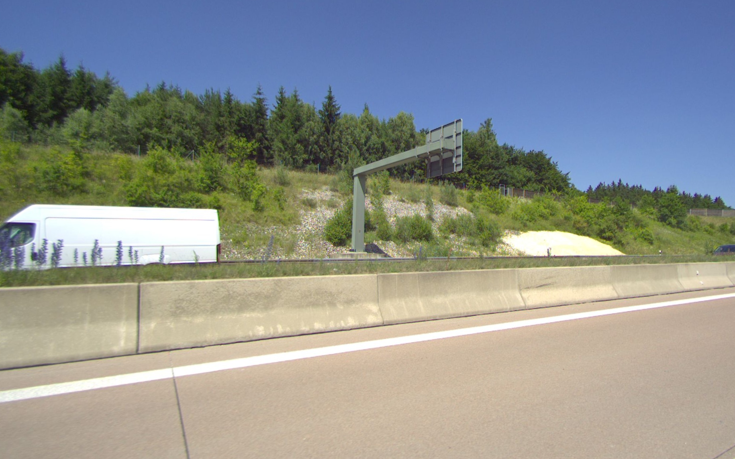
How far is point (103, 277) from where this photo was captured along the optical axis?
5.22 metres

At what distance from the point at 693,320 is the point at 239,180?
119 feet

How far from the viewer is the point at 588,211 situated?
184 ft

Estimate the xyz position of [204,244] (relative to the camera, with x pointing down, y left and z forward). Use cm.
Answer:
(50, 550, 1349)

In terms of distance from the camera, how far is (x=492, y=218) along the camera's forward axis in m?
46.3

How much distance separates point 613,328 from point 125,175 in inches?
1510

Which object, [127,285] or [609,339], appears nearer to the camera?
[127,285]

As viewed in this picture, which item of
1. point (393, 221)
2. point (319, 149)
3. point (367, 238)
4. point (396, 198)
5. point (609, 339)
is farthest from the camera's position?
point (319, 149)

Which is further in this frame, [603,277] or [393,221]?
[393,221]

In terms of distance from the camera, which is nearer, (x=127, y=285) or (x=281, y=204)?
(x=127, y=285)

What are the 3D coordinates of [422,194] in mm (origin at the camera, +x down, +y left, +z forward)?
(-4397, -7237, 51555)

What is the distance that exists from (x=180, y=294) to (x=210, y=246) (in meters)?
8.77

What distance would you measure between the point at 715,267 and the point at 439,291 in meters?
12.2

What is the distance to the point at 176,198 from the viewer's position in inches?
1265

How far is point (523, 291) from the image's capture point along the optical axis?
8.45 metres

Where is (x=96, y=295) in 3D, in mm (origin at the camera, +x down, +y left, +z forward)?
(769, 3265, 4833)

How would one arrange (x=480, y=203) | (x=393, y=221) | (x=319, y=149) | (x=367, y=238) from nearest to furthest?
(x=367, y=238)
(x=393, y=221)
(x=480, y=203)
(x=319, y=149)

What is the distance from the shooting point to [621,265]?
1053 cm

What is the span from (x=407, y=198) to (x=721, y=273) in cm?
3804

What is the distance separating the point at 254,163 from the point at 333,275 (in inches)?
1597

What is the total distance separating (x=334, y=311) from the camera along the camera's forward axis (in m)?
6.26

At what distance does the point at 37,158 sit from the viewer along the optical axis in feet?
112

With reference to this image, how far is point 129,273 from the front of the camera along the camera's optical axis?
5519 millimetres
